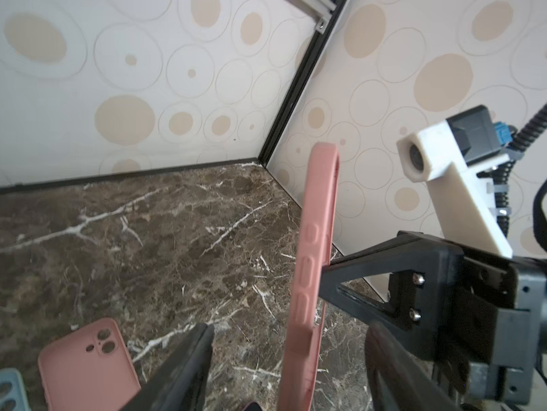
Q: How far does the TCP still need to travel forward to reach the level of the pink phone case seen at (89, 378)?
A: ~3.8 in.
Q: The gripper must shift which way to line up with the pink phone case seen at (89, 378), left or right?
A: Left.
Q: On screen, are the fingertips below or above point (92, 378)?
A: Above.
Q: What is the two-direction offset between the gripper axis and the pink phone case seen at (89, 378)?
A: 9.0 in left and 8.0 in down.
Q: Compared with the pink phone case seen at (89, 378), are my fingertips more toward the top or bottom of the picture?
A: Top.
